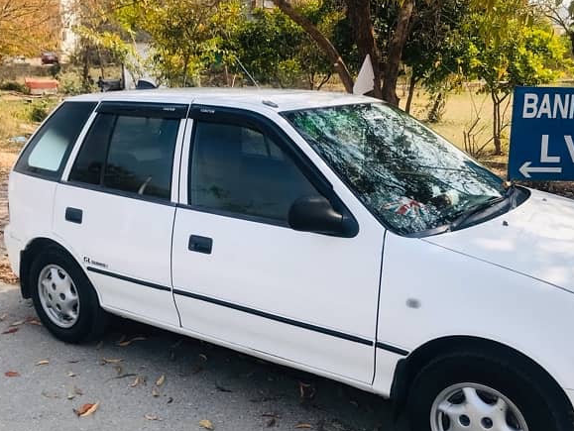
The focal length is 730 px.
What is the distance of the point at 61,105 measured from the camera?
207 inches

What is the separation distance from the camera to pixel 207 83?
19023mm

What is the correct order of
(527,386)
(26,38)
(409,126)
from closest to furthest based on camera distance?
(527,386), (409,126), (26,38)

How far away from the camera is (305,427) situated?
13.0ft

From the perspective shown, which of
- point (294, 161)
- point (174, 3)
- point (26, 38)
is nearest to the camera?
point (294, 161)

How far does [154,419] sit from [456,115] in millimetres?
19337

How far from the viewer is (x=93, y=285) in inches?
190

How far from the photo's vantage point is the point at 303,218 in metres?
3.51

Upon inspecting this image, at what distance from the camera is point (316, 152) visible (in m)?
3.82

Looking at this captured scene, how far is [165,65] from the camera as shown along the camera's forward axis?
15969mm

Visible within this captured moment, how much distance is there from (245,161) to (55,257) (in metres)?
1.72

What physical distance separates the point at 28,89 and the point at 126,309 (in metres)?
32.6

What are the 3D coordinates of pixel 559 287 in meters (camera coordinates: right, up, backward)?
(1.16, -0.31, -3.06)

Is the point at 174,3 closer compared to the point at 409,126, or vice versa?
the point at 409,126

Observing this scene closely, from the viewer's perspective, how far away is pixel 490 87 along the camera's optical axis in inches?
518

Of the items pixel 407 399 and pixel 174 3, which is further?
pixel 174 3

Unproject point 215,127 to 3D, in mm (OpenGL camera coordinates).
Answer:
(-412, 509, -4259)

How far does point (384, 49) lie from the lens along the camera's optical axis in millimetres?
11528

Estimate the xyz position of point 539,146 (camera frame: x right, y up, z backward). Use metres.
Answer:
(1.94, 0.53, -5.57)

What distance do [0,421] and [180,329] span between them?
111cm

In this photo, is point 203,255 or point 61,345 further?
point 61,345

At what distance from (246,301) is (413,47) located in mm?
8548

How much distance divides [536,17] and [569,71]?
946 centimetres
